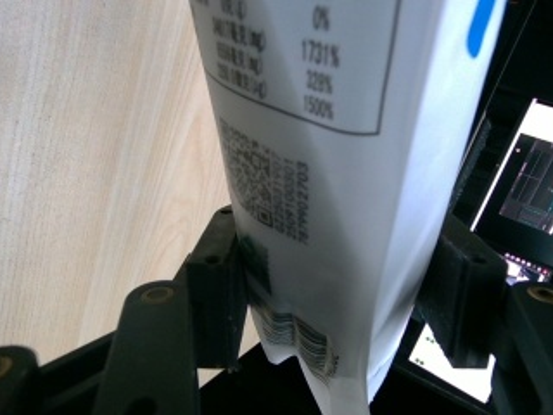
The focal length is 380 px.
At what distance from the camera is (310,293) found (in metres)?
0.07

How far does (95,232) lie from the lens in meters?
0.22

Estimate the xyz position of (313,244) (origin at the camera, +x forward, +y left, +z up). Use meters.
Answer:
(0.067, -0.007, -0.007)

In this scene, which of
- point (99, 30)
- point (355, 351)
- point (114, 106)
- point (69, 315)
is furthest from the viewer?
point (69, 315)

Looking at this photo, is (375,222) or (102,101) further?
(102,101)

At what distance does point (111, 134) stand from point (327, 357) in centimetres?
16.7

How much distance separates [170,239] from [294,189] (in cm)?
22.8

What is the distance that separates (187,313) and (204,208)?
0.23 metres

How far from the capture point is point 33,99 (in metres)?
0.16

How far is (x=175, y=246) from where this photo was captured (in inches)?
11.11

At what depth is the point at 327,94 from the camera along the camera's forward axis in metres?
0.05

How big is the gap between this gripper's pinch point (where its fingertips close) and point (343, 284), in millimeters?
44

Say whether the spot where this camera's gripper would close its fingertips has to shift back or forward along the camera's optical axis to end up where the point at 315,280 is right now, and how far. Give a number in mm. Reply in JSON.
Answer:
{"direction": "back", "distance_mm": 40}

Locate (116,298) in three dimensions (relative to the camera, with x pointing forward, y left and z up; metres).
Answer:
(0.252, 0.105, -0.060)

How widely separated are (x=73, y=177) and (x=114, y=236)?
0.05 metres

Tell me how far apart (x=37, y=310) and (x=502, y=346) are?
8.65 inches

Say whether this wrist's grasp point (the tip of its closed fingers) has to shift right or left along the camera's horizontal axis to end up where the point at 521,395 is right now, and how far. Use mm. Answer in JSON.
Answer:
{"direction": "right", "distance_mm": 28}

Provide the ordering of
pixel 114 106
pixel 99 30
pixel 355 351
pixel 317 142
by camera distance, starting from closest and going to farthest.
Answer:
pixel 317 142
pixel 355 351
pixel 99 30
pixel 114 106

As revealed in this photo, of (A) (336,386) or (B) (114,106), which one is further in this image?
(B) (114,106)

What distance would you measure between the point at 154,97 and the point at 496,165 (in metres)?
1.75

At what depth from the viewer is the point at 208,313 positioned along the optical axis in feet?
0.25

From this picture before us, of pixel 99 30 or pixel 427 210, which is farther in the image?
pixel 99 30

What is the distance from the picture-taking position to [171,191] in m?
0.26

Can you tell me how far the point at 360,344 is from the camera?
0.247 feet

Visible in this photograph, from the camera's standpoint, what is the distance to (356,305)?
0.07 metres

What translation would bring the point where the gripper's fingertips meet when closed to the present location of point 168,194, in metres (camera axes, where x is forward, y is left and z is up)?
(0.142, 0.086, 0.015)

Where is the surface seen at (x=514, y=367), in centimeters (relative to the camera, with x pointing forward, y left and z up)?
(6.6, -4.3, -2.9)
